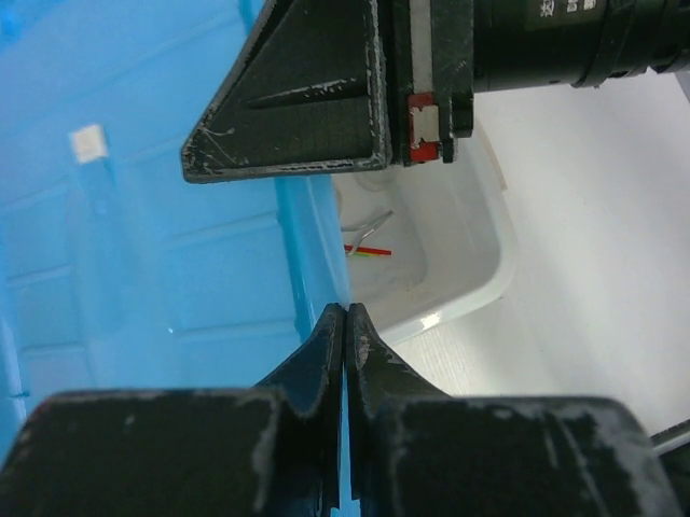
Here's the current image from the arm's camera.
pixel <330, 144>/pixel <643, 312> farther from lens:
Pixel <643, 312>
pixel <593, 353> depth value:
0.473 m
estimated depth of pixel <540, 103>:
0.504 m
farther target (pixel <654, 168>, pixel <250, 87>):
Pixel <654, 168>
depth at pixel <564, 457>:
0.031 m
